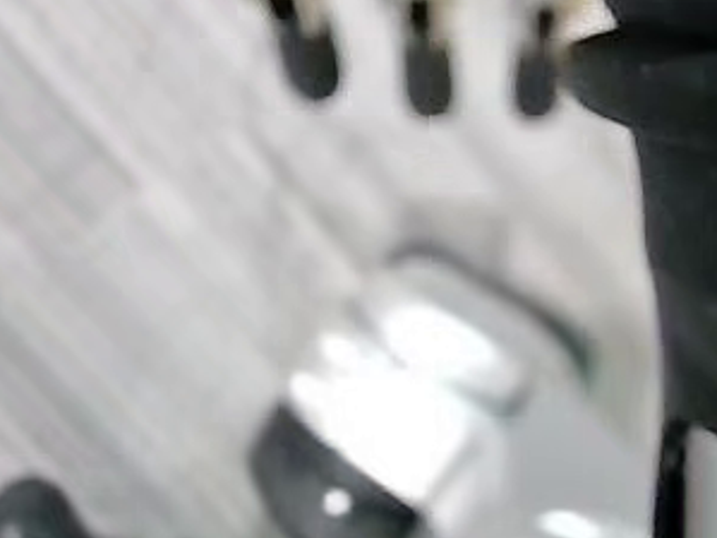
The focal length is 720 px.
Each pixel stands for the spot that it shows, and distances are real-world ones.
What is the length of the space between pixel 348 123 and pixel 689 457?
0.488 metres

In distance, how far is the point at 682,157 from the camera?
0.070 m

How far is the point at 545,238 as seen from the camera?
1.800 ft

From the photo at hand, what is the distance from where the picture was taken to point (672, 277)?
76 mm

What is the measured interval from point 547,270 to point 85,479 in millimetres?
377

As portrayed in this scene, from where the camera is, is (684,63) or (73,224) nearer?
(684,63)

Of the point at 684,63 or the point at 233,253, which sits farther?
the point at 233,253

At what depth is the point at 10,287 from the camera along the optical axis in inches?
21.85

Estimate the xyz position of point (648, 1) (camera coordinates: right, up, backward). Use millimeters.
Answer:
(28, 26, -67)

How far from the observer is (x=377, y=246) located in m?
0.553

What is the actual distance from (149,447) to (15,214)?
7.61 inches

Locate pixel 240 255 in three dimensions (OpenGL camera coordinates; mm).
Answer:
(-85, 10, -554)

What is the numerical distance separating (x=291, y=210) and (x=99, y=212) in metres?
0.136

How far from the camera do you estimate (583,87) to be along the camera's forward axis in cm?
7.9

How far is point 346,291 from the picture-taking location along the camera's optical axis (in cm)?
55.5

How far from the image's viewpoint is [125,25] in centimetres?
54.4

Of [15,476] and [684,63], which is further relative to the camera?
[15,476]

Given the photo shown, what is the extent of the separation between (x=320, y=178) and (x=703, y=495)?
48.5 cm

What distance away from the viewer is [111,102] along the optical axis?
0.547m

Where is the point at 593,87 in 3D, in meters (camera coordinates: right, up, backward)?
(0.026, 0.020, -0.077)

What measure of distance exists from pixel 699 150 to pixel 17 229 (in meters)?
0.557
